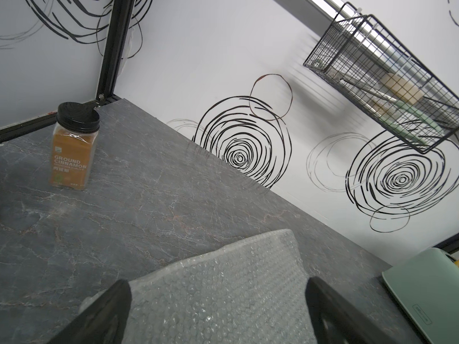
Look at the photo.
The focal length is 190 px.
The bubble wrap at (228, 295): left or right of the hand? right
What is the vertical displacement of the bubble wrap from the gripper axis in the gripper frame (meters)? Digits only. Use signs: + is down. 0.188
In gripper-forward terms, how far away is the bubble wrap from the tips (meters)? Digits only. 0.114
